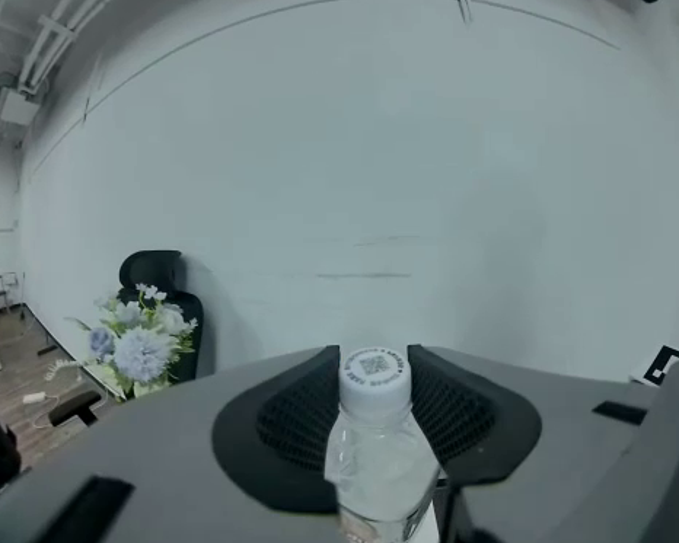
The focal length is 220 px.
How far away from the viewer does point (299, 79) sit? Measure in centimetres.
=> 60.0 centimetres.
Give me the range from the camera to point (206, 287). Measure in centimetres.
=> 82.9 centimetres.
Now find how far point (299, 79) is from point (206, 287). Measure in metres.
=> 0.849 metres.
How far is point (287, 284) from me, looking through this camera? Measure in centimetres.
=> 74.3 centimetres.
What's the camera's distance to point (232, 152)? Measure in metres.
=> 0.701 metres.
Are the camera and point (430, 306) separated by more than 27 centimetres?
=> Yep.
